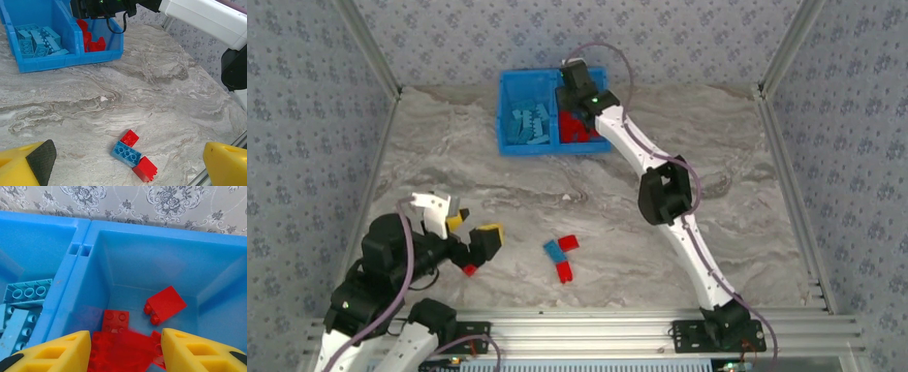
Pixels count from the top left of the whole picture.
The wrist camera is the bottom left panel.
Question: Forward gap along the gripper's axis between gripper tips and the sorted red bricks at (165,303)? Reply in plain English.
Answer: The fingertips would draw even with the sorted red bricks at (165,303) after a forward move of 8 cm.

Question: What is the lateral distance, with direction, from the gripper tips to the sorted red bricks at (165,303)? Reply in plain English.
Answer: Compared with the fingertips, the sorted red bricks at (165,303) sits off to the side by 5 cm right.

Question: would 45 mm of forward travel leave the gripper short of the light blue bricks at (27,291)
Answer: Yes

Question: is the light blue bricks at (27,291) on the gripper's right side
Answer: No

